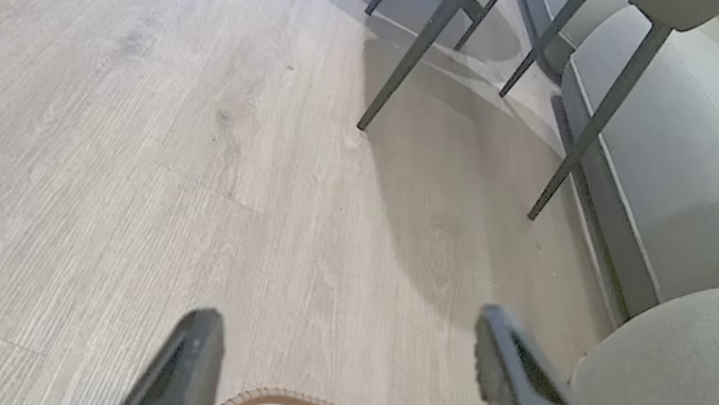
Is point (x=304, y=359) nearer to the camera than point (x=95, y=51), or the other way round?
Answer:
point (x=304, y=359)
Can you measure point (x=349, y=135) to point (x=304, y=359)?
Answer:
about 474 millimeters
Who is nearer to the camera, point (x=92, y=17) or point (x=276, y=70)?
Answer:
point (x=92, y=17)
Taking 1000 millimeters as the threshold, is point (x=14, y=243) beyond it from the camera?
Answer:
no
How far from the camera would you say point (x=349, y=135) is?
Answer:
about 1081 millimeters
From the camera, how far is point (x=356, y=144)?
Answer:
about 1068 millimeters
